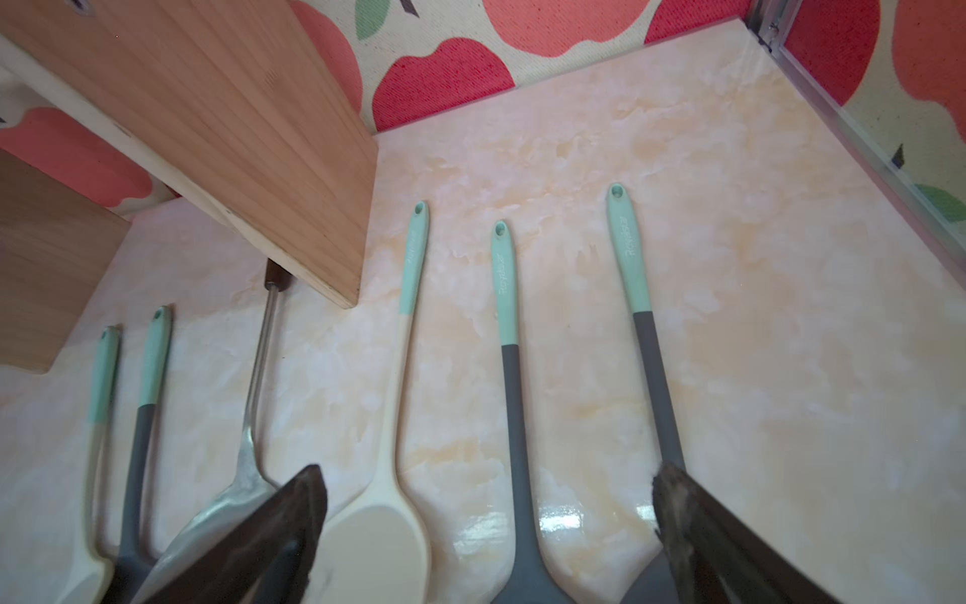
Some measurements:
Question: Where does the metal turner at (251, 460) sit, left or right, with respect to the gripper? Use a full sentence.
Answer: In this image, the metal turner at (251, 460) sits on the gripper's left.

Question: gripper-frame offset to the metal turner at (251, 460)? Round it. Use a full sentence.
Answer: It's 7 inches left, 5 inches down and 4 inches forward in the gripper's frame.

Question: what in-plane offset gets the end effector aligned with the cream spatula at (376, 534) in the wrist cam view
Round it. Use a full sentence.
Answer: Depth aside, aligning with the cream spatula at (376, 534) needs a move of 3 inches left and 5 inches down.

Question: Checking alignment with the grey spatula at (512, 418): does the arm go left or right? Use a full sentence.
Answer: Horizontally, the grey spatula at (512, 418) is offset from the gripper to the right.

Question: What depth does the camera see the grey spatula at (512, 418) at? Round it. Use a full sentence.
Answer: In this image, the depth of the grey spatula at (512, 418) is roughly 8 inches.

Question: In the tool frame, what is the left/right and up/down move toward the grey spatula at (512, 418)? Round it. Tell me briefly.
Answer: You'd move 1 inch right and 3 inches down.

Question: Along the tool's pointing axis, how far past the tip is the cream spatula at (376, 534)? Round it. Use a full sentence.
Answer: Only counting the approach direction, the cream spatula at (376, 534) is forward of the fingertip plane by 2 inches.

